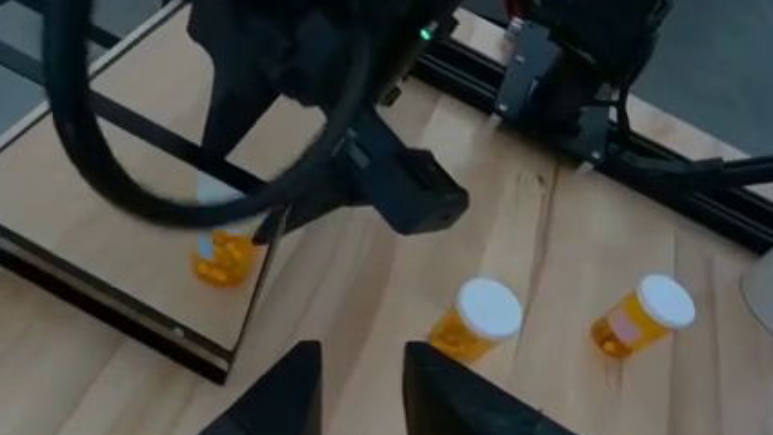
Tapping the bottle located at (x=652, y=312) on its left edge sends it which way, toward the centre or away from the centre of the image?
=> Away from the centre.
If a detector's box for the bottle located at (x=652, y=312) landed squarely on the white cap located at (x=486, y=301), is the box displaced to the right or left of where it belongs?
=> Left.
